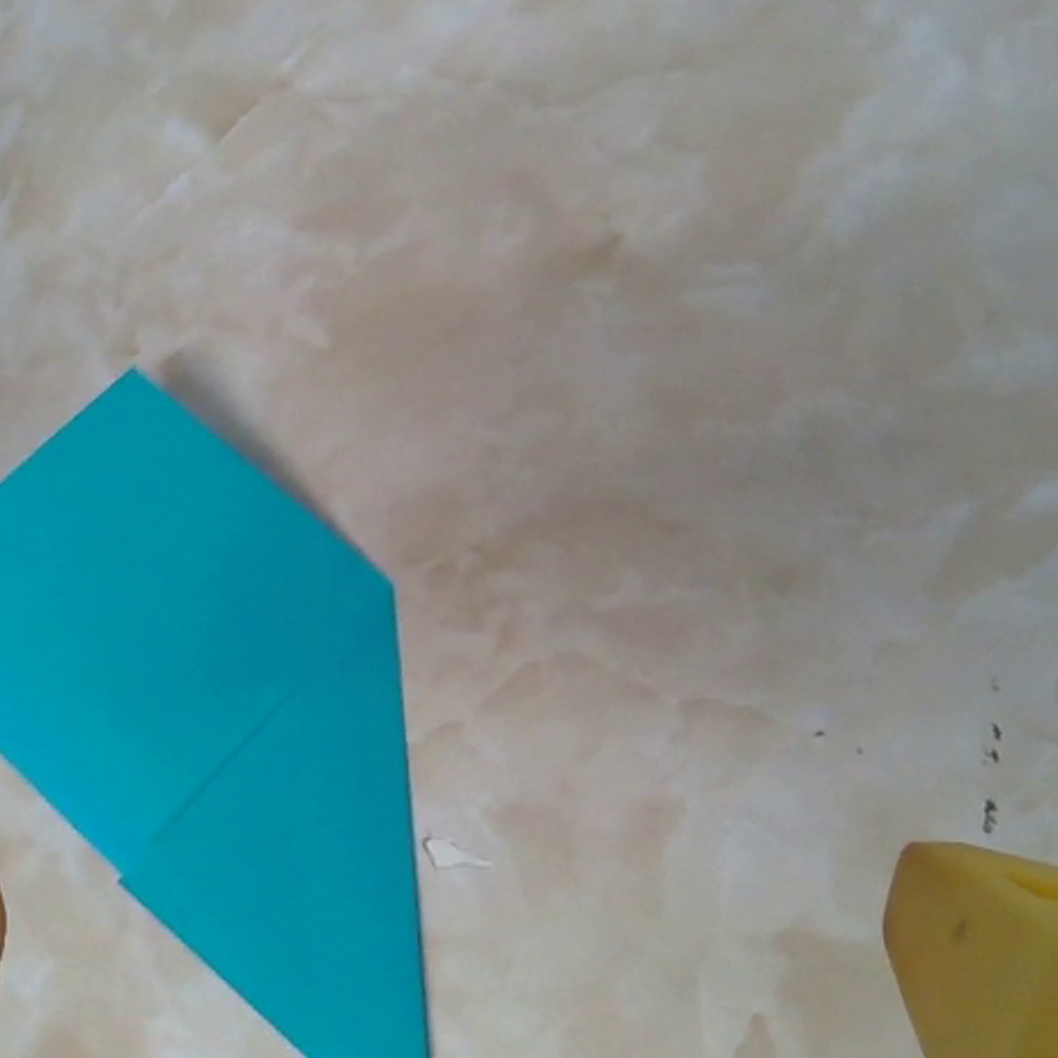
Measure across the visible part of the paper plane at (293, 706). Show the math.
Actual size ~ 9.2 cm
Opposite edges: (120, 875), (396, 608)
Apparent size = sqrt((396 - 120)**2 + (875 - 608)**2) = 384 px
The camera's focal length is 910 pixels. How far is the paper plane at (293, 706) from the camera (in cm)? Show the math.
Depth = focal length * actual size / apparent size = 910 * 9.2 / 384 = 21.8 cm
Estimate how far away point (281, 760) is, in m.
0.22
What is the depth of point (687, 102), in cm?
23.0
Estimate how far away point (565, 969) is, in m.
0.20
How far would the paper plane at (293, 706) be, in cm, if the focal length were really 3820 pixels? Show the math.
Depth = focal length * actual size / apparent size = 3820 * 9.2 / 384 = 91.5 cm
